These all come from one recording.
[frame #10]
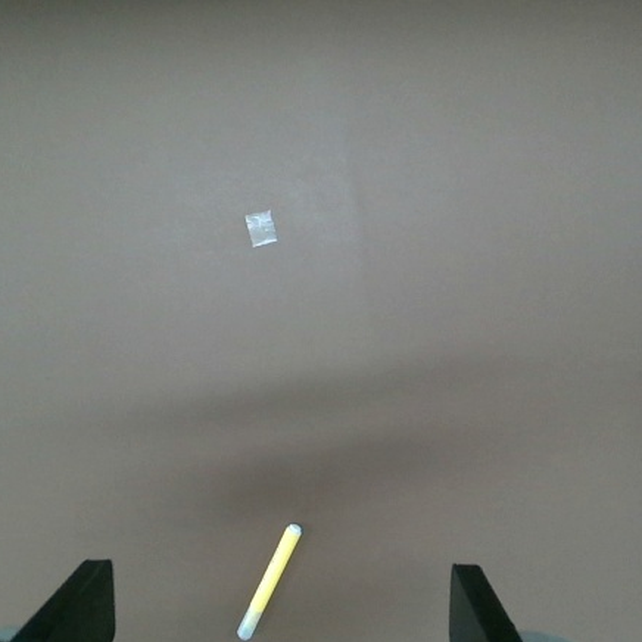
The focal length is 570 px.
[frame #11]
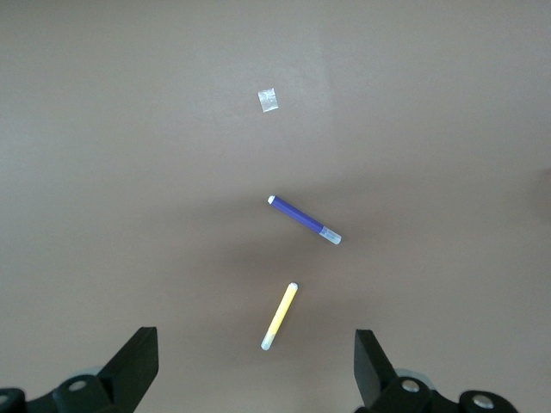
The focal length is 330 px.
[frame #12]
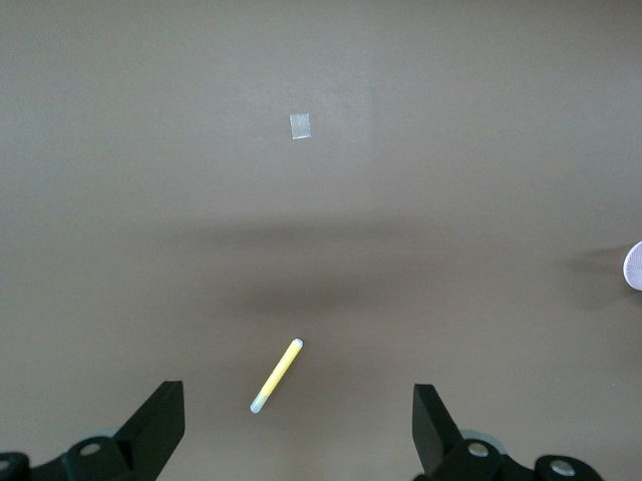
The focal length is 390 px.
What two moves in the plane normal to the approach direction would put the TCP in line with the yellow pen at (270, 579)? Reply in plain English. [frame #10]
Move 1.6 inches to the left and 7.8 inches down to align with the yellow pen at (270, 579).
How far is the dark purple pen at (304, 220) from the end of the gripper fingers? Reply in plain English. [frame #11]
Distance is 14.7 inches.
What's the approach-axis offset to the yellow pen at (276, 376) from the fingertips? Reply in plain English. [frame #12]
Roughly 15.4 inches.
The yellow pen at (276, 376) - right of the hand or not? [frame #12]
no
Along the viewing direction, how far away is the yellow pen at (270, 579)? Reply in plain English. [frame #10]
Maybe 22.9 inches.
